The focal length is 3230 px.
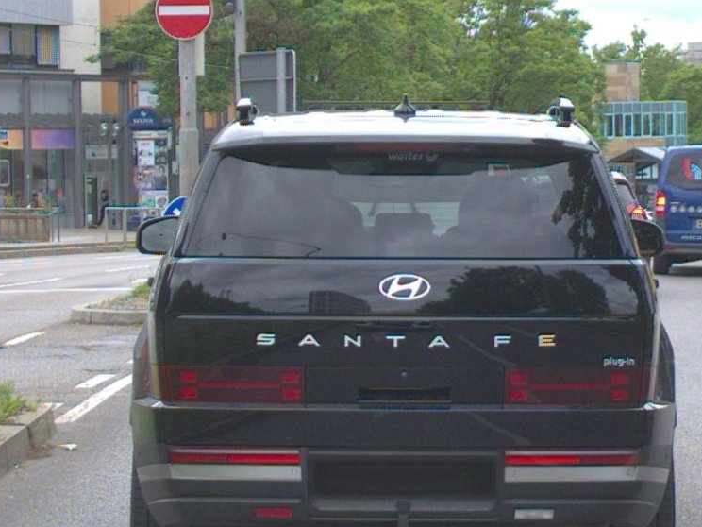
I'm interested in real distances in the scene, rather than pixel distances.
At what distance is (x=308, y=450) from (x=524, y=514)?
69 cm

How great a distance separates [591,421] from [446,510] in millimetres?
534

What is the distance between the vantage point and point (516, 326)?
393 inches

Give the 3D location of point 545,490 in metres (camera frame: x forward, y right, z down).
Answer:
(9.99, 0.60, 0.70)

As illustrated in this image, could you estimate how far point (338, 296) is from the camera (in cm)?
996

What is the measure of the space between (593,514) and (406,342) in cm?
78

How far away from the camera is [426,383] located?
32.9ft

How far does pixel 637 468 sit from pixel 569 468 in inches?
8.7

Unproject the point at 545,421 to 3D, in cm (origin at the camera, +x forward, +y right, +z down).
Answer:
(999, 60, 49)

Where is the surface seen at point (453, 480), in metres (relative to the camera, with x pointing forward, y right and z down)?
(9.96, 0.32, 0.66)

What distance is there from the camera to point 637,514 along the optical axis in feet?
33.1

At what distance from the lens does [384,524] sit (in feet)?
32.7

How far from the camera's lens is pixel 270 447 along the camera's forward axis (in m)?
9.96

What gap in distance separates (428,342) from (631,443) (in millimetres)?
709

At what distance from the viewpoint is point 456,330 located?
976 centimetres

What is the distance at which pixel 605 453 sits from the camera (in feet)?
32.4

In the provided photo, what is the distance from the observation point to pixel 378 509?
33.1 ft
